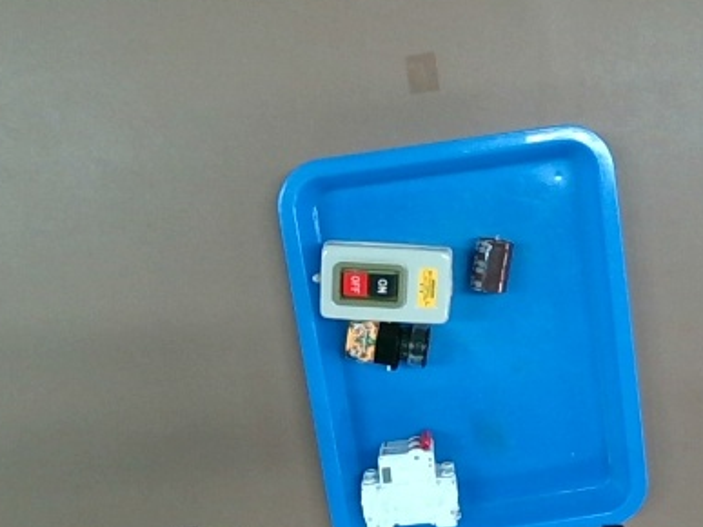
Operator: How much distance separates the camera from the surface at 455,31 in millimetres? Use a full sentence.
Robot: In this image, the depth of the surface at 455,31 is roughly 556 millimetres.
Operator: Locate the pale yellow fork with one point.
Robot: This photo doesn't show any pale yellow fork.
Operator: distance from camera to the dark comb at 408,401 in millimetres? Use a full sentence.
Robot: I don't see the dark comb anywhere in the frame.
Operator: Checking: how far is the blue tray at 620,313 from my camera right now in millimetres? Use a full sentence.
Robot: The z-distance from the camera to the blue tray at 620,313 is 534 millimetres.
